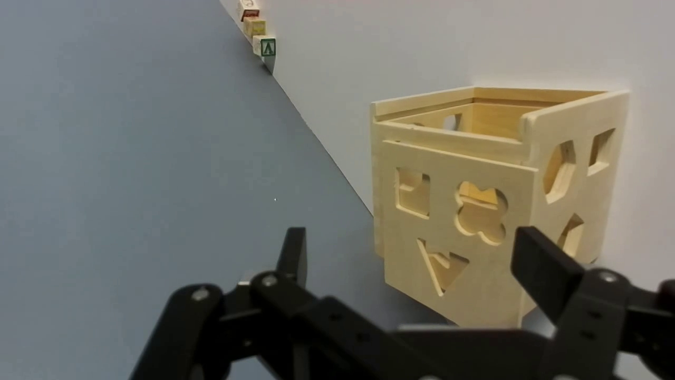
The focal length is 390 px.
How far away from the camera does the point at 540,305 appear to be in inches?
5.45

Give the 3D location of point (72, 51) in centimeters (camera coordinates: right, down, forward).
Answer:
(-43.2, -22.7, 62.7)

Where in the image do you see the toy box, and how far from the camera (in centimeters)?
(586, 195), 28.8 centimeters

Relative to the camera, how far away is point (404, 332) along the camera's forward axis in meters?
0.096

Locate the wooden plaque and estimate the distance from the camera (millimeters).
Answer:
(446, 227), 284 millimeters

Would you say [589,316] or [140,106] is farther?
[140,106]

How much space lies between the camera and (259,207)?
21.60 inches

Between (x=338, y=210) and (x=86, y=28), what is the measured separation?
1.792ft

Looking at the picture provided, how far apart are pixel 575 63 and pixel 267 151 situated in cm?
43.7

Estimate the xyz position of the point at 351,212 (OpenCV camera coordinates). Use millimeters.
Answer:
(18, 32, 592)

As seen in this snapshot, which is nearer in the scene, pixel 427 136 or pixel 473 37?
pixel 427 136

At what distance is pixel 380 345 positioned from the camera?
0.266 ft

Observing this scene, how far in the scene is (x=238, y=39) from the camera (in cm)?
79.9

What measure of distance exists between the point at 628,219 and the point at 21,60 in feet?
2.599

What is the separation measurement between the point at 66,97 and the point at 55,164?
0.131 meters

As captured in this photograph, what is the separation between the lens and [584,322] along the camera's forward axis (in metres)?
0.089

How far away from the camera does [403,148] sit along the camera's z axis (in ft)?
0.980

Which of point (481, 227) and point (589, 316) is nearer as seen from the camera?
point (589, 316)

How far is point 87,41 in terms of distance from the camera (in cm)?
65.0
